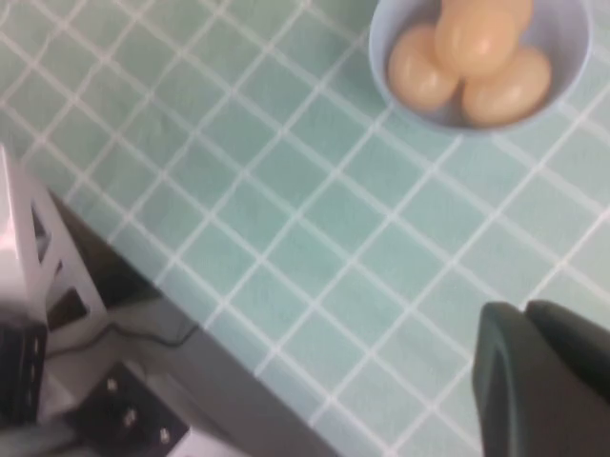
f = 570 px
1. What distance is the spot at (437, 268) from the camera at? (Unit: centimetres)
36 centimetres.
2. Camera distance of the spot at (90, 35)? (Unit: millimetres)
438 millimetres.
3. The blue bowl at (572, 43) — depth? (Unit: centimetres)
33 centimetres.
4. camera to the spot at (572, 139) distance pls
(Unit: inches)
14 inches.
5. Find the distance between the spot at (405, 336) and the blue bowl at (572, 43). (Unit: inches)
8 inches.
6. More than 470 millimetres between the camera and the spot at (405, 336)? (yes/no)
No.
